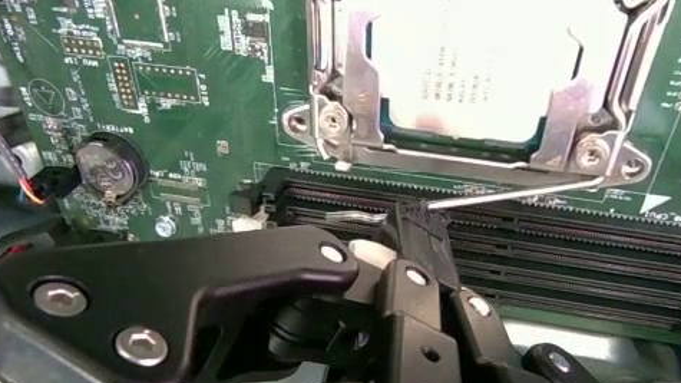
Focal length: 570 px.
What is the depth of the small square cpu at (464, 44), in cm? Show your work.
Real span: about 4.8 cm
Edge pixels: (372, 36), (571, 54)
Apparent span = sqrt((571 - 372)^2 + (54 - 36)^2) = 200 px
Depth = focal length * real span / apparent span = 570 * 4.8 / 200 = 13.7 cm
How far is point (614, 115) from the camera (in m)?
0.14
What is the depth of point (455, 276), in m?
0.13
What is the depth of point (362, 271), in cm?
11.8
